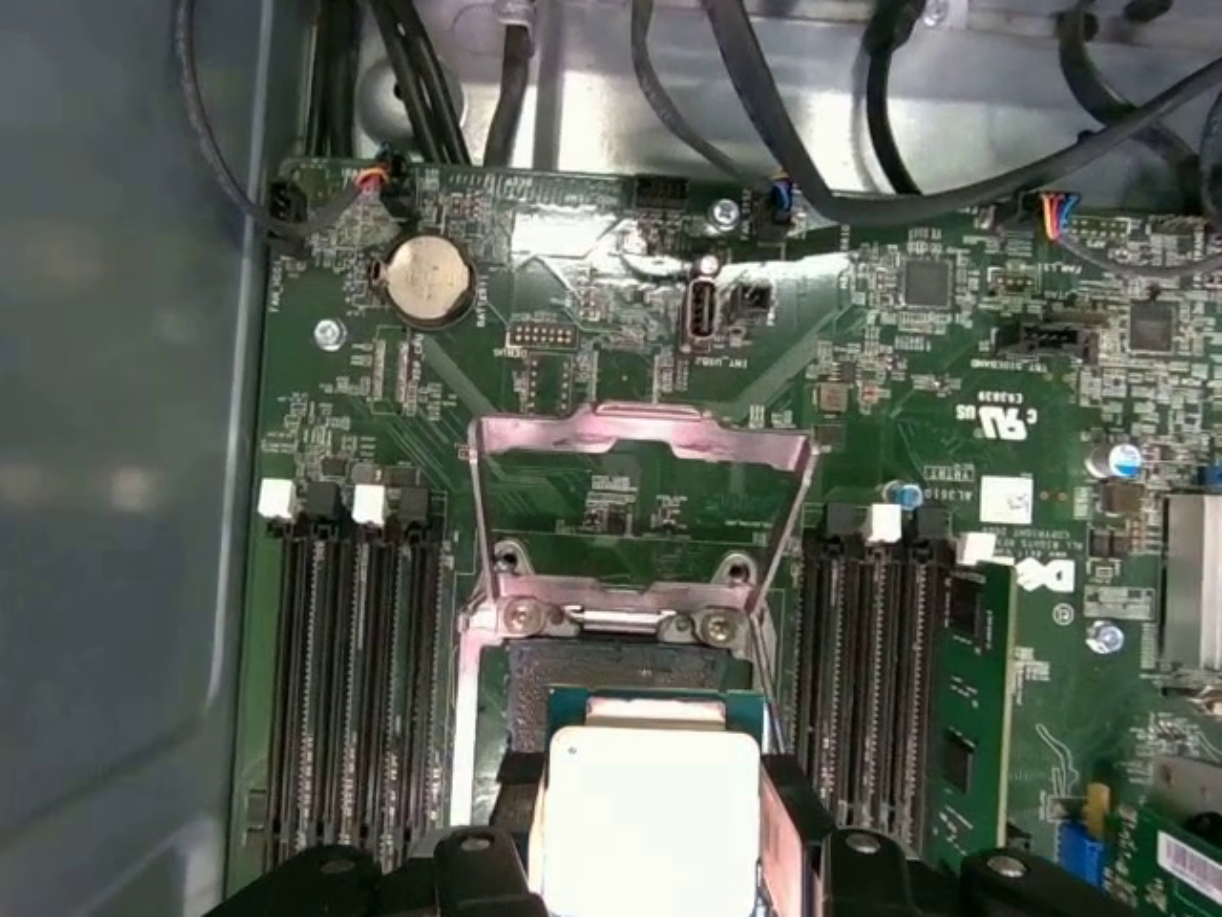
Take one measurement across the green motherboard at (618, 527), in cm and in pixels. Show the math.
Physical size ≈ 22.4 cm
Opposite edges: (252, 527), (1163, 527)
Size in pixels = 1163 − 252 = 911 px
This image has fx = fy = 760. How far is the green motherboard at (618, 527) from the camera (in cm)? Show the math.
Depth = focal length × physical size / size in pixels = 760 × 22.4 / 911 = 18.7 cm
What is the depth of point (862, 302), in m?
0.19
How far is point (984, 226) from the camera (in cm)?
18.9
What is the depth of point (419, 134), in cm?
19.6
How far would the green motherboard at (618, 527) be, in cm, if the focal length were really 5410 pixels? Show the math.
Depth = focal length × physical size / size in pixels = 5410 × 22.4 / 911 = 133.0 cm
